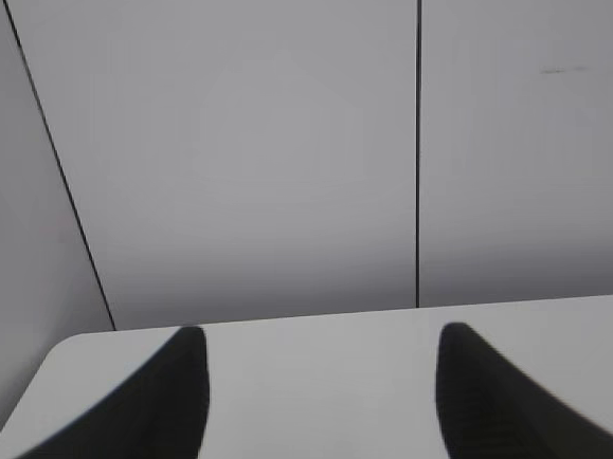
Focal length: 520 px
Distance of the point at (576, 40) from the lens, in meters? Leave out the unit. 0.502
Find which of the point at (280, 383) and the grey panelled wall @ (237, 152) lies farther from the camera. grey panelled wall @ (237, 152)
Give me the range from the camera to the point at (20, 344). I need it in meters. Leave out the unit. 0.551
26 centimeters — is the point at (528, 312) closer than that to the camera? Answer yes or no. no
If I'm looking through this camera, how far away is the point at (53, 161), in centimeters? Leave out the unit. 59.4
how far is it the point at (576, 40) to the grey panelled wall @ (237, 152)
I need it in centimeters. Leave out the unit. 36.1
